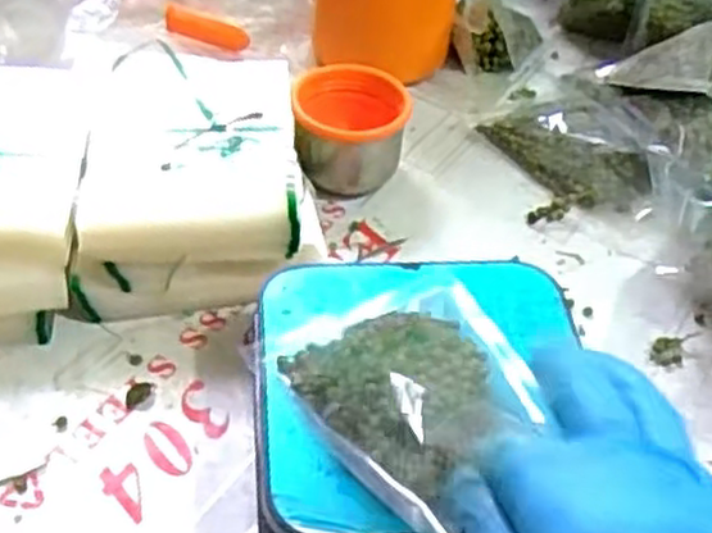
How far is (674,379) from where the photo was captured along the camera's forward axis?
0.494 metres

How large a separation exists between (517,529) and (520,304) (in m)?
0.167

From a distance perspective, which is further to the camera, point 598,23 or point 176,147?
point 598,23

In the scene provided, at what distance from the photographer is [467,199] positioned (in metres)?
0.584

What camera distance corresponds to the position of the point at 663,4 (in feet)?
2.114

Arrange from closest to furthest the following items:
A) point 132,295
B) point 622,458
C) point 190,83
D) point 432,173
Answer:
point 622,458 → point 132,295 → point 190,83 → point 432,173

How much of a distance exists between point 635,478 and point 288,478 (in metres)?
0.140

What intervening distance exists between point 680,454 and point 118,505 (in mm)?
239

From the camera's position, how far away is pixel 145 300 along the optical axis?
49.0 cm

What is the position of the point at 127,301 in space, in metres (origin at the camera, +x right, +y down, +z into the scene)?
(-0.118, 0.018, 0.490)

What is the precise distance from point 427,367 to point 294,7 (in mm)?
400

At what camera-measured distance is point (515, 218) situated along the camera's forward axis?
575mm

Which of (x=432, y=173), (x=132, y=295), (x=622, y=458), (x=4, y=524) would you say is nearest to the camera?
(x=622, y=458)

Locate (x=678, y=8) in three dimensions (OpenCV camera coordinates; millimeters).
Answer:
(219, -176, 638)

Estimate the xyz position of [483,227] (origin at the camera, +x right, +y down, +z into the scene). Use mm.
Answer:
(77, -24, 570)

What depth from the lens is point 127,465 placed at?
0.436 meters

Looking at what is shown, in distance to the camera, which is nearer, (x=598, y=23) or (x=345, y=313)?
(x=345, y=313)

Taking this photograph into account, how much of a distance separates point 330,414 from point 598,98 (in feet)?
1.113

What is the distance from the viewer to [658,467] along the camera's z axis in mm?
307

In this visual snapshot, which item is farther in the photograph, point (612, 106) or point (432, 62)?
point (432, 62)

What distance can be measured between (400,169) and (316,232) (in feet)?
0.355

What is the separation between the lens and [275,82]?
0.551 metres

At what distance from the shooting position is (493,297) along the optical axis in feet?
1.495
